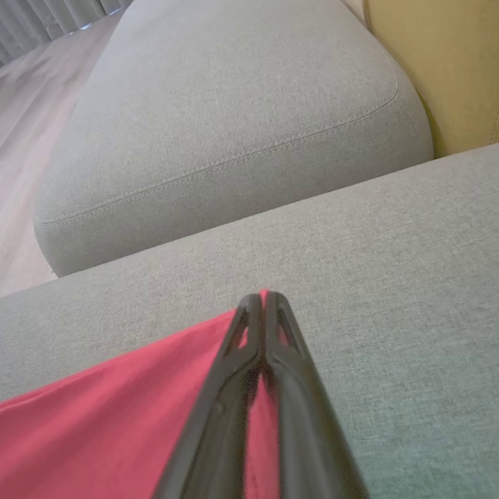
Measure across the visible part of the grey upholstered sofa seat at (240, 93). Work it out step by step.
Real size: about 49.7 cm
Endpoints: (54, 152), (383, 48)
Size in pixels = sqrt((383 - 54)^2 + (152 - 48)^2) = 345 px
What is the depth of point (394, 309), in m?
0.186
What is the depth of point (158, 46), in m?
0.616
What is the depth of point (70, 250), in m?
0.459
